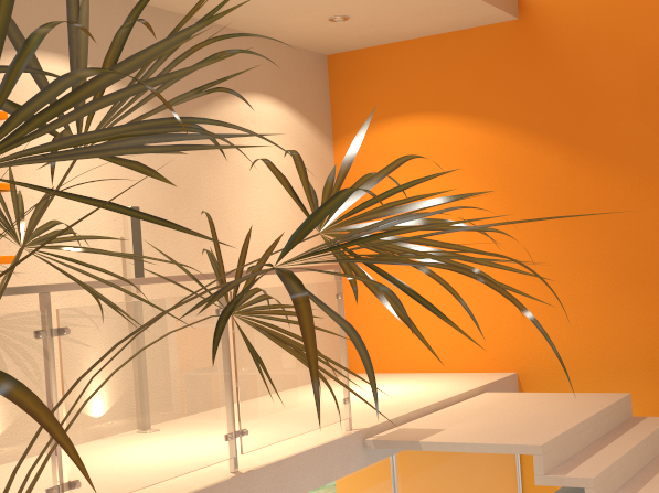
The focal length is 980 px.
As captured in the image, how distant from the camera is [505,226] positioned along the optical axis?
722 centimetres

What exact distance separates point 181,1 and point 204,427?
121 inches

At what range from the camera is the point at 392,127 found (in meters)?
7.70

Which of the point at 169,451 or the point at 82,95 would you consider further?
the point at 169,451

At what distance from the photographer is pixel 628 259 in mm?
6729

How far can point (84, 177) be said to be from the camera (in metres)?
5.69

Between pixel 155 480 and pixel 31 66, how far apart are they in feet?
7.47

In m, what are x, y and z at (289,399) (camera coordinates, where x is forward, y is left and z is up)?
(4.75, 0.19, -0.74)

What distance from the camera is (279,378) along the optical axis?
4698 millimetres

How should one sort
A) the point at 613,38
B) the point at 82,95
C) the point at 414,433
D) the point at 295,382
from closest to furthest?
the point at 82,95 < the point at 295,382 < the point at 414,433 < the point at 613,38

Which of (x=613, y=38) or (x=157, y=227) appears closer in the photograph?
(x=157, y=227)

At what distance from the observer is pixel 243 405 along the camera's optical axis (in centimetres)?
445

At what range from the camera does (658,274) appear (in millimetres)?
6619

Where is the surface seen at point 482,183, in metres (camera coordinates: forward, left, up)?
(7.30, -1.15, 0.47)

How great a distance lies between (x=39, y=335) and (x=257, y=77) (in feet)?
13.2

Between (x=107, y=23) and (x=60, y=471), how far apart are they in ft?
10.5

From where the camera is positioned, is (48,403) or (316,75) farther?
(316,75)

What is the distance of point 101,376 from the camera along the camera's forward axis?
3.73 metres

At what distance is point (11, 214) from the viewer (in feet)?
17.2

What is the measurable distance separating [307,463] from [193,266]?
2.04 meters

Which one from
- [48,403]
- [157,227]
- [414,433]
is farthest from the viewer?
[157,227]

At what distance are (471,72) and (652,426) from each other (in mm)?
3007

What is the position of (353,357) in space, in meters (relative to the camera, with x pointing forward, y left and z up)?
(7.94, -0.20, -0.91)
